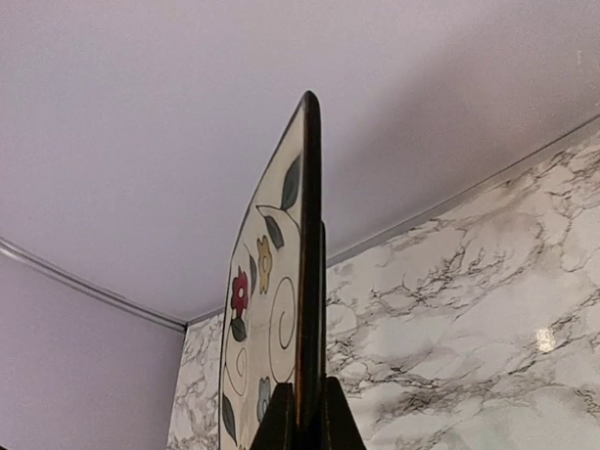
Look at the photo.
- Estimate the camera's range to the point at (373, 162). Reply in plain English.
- 41.0 cm or so.
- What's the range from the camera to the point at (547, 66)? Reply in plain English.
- About 26.6 cm.
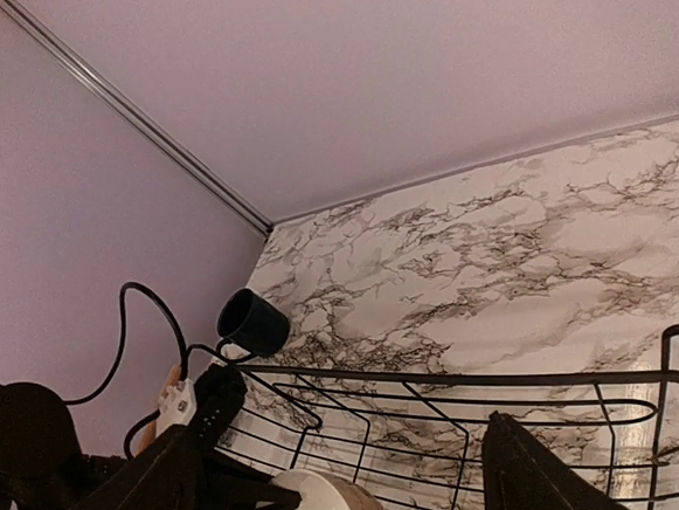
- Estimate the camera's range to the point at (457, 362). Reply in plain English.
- 41.4 cm or so.
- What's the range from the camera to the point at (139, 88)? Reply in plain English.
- About 69.9 cm.
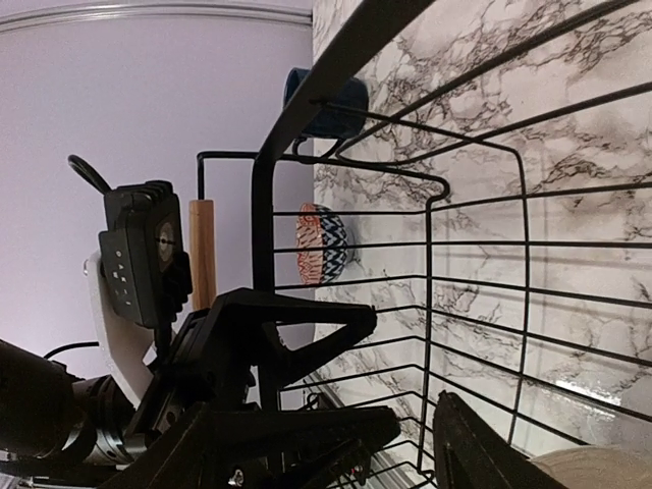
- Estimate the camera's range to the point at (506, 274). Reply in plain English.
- 21.5 cm or so.
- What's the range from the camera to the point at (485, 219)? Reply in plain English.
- About 23.4 cm.
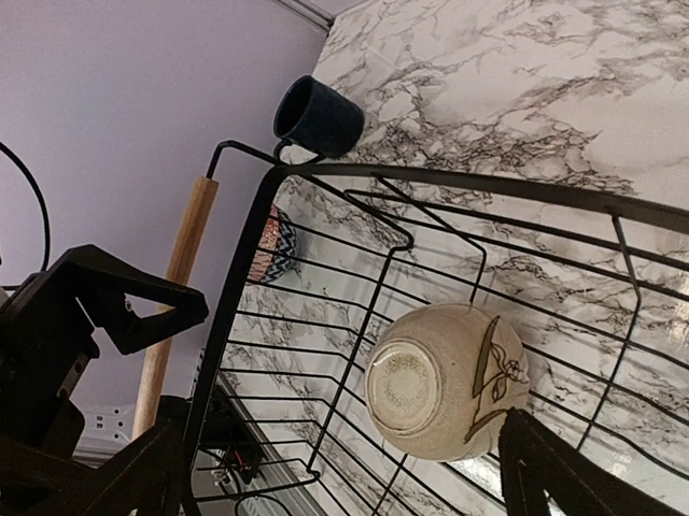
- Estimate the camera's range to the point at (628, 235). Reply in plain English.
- 19.4 cm or so.
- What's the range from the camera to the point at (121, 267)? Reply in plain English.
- About 16.4 cm.
